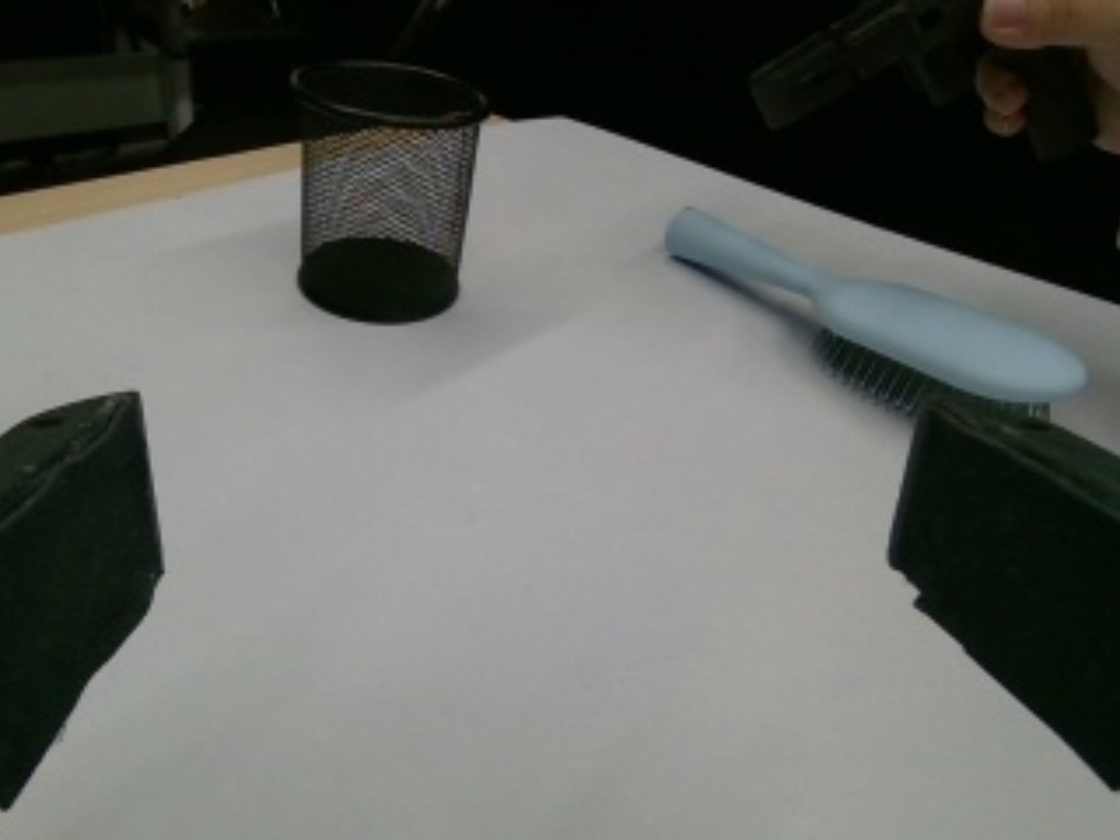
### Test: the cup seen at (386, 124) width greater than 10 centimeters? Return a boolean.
false

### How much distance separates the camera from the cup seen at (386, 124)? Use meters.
0.305 meters

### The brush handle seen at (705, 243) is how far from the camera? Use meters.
0.446 meters

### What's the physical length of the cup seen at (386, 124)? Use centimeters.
12.6 centimeters

